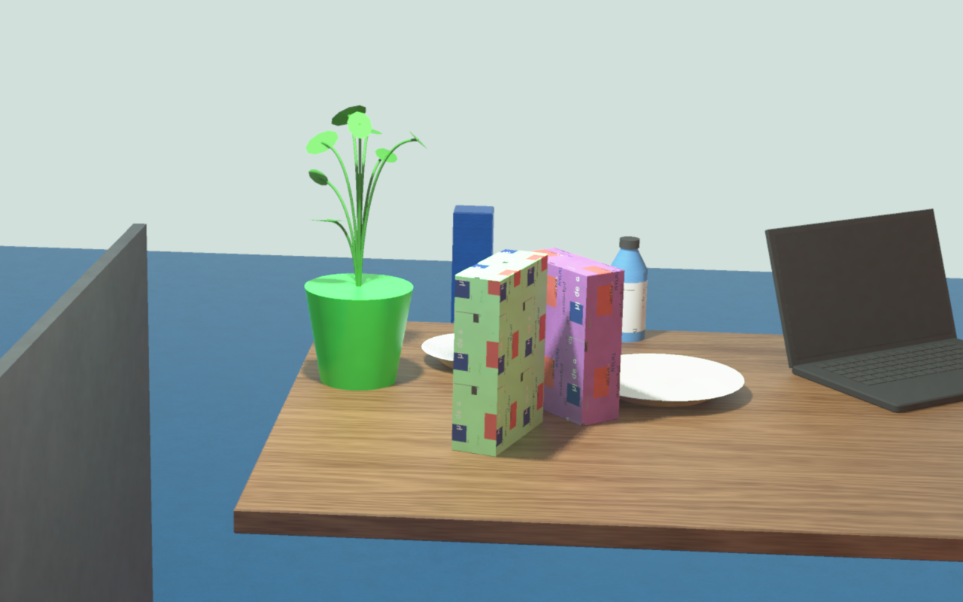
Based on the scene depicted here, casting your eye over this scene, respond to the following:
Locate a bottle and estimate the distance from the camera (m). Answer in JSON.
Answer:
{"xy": [633, 288], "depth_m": 3.077}

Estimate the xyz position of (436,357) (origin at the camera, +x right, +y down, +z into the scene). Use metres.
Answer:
(-0.062, 0.078, 2.918)

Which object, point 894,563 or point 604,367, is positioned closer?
point 604,367

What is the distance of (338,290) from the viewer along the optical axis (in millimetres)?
2819

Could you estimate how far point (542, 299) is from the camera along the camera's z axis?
2.659m

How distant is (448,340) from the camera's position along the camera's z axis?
3022 mm

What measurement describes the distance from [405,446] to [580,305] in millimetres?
289

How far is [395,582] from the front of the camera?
463.8 cm

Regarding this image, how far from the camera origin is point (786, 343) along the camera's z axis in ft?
9.700

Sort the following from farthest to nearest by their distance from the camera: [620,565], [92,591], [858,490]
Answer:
[620,565] → [92,591] → [858,490]

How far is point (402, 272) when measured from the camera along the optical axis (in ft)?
24.419

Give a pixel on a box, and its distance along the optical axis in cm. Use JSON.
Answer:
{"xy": [582, 338], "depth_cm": 267.2}

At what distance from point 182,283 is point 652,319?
1.629 meters

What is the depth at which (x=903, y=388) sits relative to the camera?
2856 mm

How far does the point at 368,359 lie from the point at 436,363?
176 millimetres

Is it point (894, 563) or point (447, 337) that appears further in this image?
point (894, 563)

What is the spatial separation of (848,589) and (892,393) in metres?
1.912

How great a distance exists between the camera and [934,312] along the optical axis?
3.103 meters

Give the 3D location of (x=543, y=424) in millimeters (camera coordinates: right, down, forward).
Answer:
(80, 160, 2702)
